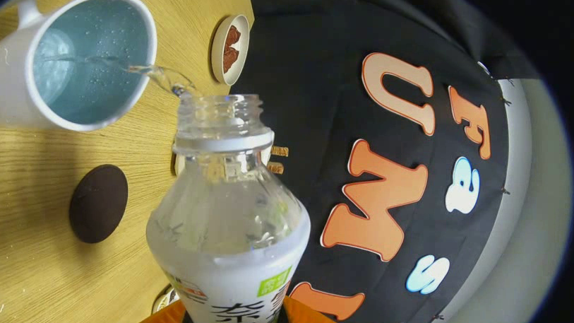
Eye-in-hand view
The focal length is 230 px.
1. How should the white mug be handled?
Keep it upright and lift it gently by its handle.
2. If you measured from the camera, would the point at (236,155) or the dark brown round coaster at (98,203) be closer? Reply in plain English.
Going with the point at (236,155).
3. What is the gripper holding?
A clear plastic bottle with a white label.
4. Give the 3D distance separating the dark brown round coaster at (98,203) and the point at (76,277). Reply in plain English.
~0.125 m
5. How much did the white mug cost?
The photo can't tell me what the mug cost.
